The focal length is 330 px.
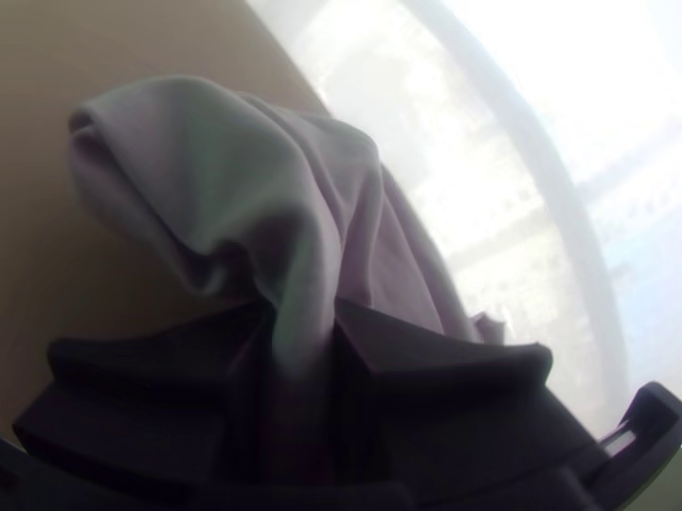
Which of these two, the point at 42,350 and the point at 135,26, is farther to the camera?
the point at 135,26

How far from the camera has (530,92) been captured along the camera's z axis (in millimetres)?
415

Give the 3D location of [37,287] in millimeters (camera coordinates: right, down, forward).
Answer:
(-125, 19, 92)

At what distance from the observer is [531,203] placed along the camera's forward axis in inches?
17.90

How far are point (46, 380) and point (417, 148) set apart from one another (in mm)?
515

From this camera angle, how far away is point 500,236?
478mm

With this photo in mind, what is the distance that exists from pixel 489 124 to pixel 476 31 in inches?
6.33

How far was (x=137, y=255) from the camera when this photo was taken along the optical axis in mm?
123

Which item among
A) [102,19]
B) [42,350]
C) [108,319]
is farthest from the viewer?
[102,19]

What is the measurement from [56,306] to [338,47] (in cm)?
55.9

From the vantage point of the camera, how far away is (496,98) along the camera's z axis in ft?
1.426

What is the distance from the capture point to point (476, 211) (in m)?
0.482

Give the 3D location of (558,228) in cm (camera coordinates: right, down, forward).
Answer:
(35.9, -3.2, 44.7)

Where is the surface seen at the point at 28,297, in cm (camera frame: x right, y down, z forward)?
(-12.7, 2.3, 8.7)

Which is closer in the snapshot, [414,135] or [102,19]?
[102,19]

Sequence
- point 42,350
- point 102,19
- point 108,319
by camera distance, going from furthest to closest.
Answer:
point 102,19, point 108,319, point 42,350

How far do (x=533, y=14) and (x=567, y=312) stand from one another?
0.482 m

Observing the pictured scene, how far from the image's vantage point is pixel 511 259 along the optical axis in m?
0.480

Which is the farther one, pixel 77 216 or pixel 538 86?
pixel 538 86

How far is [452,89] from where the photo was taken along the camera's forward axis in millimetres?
452

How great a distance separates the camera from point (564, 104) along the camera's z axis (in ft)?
1.283

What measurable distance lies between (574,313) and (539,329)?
0.070 meters

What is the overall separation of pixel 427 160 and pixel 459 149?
56 millimetres
